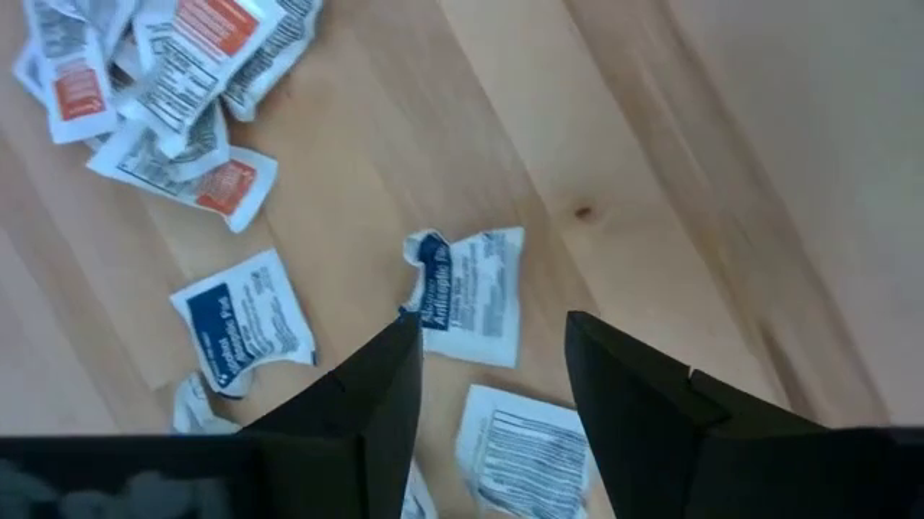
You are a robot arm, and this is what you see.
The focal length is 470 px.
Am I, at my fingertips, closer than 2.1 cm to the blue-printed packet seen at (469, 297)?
no
